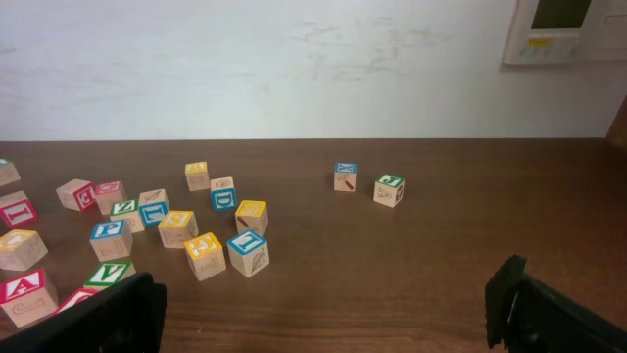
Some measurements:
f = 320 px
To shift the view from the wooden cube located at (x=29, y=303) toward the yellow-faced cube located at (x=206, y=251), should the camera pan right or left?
right
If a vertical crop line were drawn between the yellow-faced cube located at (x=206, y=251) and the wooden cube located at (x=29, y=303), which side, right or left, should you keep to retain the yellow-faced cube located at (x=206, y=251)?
right
